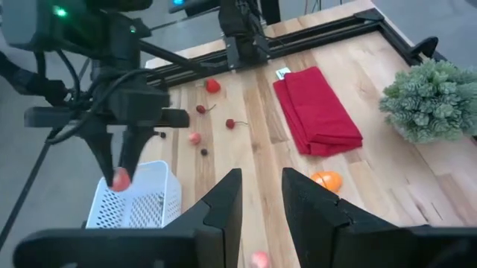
- For a loop over y counting up from 0 in top-left-origin pixel coordinates, which is reached first, the bushy green plant or the orange fruit near column 327, row 181?
- The bushy green plant.
- Should a rope on the folded red cloth near column 317, row 111 be pulled leftwards to centre it in the frame?
- Yes.
- For someone standing behind the camera and looking the same way, is the white tupperware to their right or left?
- Left.
- In the camera's image, would moving the bushy green plant straight to the right head it toward the orange fruit near column 327, row 181?
- No.
- Which direction, right or left from the camera's perspective, does the orange fruit near column 327, row 181 travel if someone pushes it directly toward the white tupperware?
- Left.
- In a left-to-right scan of the image, is the bushy green plant met after or before the midpoint?
- After.
